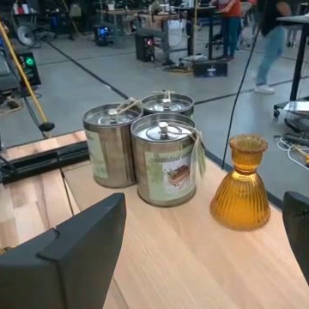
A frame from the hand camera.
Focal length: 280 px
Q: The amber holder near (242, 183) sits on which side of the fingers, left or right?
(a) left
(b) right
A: (b) right
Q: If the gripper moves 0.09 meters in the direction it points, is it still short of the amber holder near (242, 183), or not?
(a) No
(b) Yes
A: (b) Yes
